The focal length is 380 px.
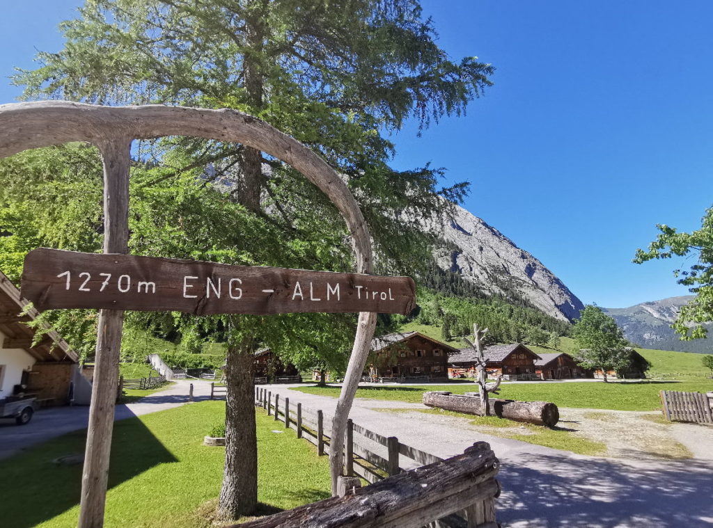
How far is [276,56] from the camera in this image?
8.47m

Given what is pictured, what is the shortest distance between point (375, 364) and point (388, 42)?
6.10m

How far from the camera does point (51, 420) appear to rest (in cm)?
1717

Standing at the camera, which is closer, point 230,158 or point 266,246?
point 266,246

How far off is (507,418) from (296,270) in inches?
637

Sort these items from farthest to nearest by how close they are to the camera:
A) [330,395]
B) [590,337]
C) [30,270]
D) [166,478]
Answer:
[590,337], [330,395], [166,478], [30,270]

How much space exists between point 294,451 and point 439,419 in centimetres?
785

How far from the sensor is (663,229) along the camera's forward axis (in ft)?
55.5

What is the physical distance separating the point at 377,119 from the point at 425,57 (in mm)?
1650

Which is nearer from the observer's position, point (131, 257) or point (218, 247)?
point (131, 257)

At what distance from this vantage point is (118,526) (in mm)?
6270

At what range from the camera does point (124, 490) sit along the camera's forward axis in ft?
26.3

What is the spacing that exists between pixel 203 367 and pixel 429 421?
167 feet

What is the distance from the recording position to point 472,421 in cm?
1609

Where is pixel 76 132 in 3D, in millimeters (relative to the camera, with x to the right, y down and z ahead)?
(-1964, -922, 2682)

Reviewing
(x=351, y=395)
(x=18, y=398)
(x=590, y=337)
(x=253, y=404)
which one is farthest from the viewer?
(x=590, y=337)

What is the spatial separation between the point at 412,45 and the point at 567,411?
731 inches

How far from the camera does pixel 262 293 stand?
2.88 meters

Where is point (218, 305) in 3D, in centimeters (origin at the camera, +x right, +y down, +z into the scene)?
(-97, 30, 271)

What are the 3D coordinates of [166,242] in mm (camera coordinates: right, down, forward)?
(-2354, -268, 4746)

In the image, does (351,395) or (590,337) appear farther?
(590,337)

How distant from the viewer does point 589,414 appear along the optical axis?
17.4 meters

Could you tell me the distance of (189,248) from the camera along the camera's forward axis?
4.79 m
